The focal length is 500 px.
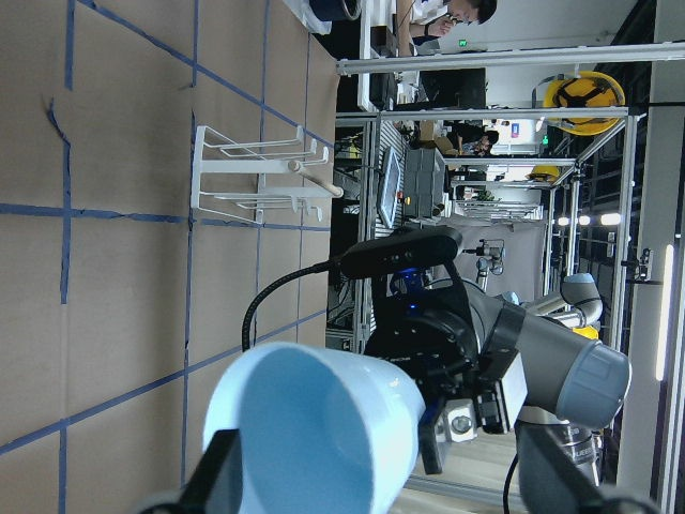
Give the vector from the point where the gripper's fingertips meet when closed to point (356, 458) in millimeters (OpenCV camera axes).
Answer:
(-8, 26, 47)

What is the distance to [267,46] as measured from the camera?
38.70 inches

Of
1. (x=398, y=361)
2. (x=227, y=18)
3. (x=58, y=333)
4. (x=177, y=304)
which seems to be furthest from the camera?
(x=227, y=18)

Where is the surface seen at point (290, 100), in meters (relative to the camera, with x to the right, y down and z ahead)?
(-0.126, -0.351, 1.110)

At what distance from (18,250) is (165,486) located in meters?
0.44

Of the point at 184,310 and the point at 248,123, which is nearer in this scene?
the point at 184,310

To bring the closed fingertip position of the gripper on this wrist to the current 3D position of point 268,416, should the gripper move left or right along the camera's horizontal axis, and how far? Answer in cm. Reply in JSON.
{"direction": "left", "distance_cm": 4.3}

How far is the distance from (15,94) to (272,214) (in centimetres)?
60.3

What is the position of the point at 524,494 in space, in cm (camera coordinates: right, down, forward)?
(4.7, 6.2, 12.9)

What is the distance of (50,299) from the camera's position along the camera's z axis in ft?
1.75

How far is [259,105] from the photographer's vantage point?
0.97 meters

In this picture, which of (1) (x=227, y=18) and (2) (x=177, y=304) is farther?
(1) (x=227, y=18)

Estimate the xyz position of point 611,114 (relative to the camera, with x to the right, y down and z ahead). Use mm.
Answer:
(912, -491, 1702)

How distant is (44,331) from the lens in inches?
20.74

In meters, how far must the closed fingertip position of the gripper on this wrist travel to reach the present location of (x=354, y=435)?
0.05

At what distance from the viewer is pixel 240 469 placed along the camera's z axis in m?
0.12

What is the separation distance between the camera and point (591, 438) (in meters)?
0.51

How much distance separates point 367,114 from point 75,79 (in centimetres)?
148.8

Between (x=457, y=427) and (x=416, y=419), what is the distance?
27 mm

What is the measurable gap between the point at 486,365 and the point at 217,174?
2.203 feet

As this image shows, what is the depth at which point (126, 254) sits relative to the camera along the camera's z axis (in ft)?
2.10

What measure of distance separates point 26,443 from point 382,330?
430 millimetres

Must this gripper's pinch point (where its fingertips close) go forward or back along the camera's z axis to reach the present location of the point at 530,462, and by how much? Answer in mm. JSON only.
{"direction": "back", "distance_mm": 30}

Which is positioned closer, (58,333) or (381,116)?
(58,333)

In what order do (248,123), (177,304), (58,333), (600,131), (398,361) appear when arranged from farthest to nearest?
1. (600,131)
2. (248,123)
3. (177,304)
4. (58,333)
5. (398,361)

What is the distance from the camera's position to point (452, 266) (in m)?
0.35

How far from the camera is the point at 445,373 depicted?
10.73 inches
